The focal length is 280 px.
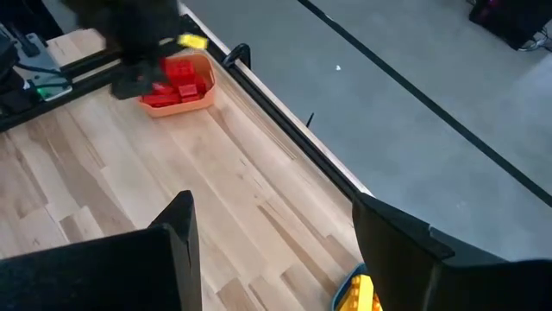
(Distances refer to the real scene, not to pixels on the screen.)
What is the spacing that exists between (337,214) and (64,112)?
0.562 meters

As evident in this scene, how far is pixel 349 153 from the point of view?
5.268ft

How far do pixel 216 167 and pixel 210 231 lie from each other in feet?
0.390

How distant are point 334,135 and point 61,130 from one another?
1.348 m

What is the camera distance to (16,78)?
0.491 metres

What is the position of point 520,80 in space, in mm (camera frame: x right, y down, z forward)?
(1791, -564, 2069)

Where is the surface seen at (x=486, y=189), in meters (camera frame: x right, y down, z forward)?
(1.185, 0.193, 1.600)

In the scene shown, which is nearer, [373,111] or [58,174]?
[58,174]

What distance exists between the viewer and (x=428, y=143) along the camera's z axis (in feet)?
5.588

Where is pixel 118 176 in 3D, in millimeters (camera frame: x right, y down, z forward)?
(-289, 36, 495)

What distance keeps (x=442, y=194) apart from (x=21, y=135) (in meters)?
1.746

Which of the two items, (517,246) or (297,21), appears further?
(297,21)

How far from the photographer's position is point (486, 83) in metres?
2.016

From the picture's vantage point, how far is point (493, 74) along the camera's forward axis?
6.789ft

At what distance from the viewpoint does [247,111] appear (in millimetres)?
590

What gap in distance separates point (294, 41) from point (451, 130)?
120.6 centimetres

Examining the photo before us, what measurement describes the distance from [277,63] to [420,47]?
1142 millimetres

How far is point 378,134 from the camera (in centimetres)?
169.4

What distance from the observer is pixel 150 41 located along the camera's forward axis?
374mm

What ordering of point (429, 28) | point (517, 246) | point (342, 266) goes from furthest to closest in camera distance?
point (429, 28) > point (517, 246) > point (342, 266)

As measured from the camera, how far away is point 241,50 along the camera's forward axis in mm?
624

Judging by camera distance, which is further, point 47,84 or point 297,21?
point 297,21

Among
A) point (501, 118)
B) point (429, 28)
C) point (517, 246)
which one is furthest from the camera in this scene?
point (429, 28)
